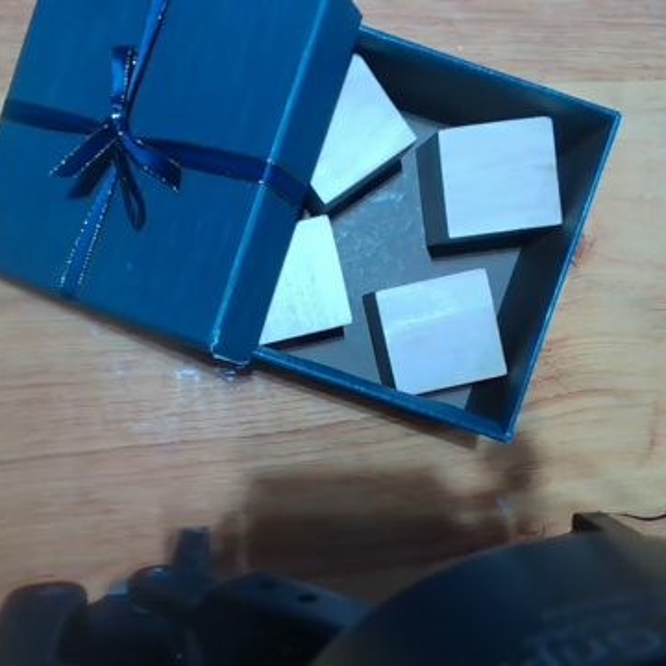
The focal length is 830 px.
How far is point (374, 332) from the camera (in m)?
0.404
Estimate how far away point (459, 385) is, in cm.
41.0
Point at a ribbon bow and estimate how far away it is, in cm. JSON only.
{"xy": [113, 150], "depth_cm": 35.4}
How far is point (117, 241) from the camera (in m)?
0.356
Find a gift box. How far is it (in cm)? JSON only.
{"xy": [143, 193], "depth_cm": 35.2}
